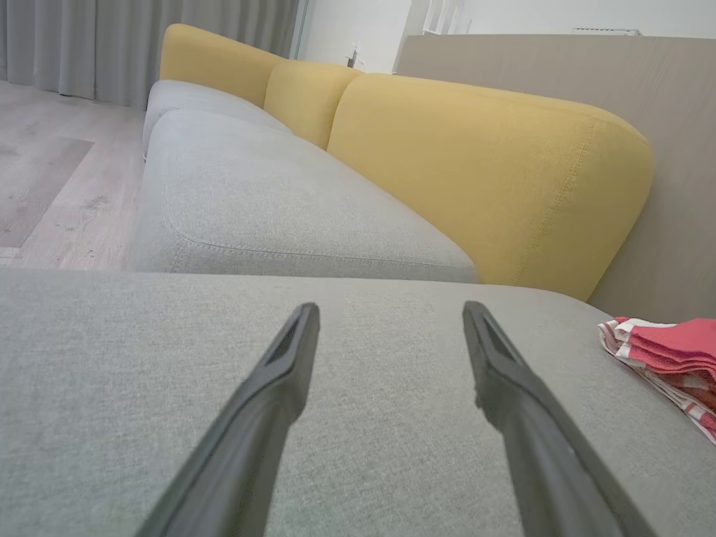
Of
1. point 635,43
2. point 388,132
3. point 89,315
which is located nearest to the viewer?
point 89,315

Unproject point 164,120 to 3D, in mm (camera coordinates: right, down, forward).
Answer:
(-570, -438, 1132)

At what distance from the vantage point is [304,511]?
0.458 feet

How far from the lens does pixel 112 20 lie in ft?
8.77

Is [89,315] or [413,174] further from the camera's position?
[413,174]

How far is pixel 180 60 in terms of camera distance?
88.90 inches

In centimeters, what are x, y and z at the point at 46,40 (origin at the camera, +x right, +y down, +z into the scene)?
(-209.5, -153.6, 255.8)

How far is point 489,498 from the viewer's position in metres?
0.16

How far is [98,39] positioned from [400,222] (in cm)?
315.7

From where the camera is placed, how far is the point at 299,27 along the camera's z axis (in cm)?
299.2

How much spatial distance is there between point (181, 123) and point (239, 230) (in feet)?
2.29

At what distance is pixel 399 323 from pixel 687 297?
0.72 meters

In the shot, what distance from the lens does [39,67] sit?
2.60 metres

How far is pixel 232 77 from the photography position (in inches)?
92.56

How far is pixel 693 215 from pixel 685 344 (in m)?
0.55

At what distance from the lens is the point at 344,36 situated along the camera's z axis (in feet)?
7.28

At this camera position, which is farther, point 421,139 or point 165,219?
point 421,139

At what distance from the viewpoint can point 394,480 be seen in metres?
0.16

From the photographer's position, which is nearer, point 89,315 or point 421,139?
point 89,315

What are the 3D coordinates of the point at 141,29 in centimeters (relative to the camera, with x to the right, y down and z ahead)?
(-156.8, -173.5, 276.6)

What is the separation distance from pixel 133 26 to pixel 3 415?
3481 mm

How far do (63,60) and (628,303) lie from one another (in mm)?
3542

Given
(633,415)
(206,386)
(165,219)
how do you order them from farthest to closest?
(165,219) → (633,415) → (206,386)
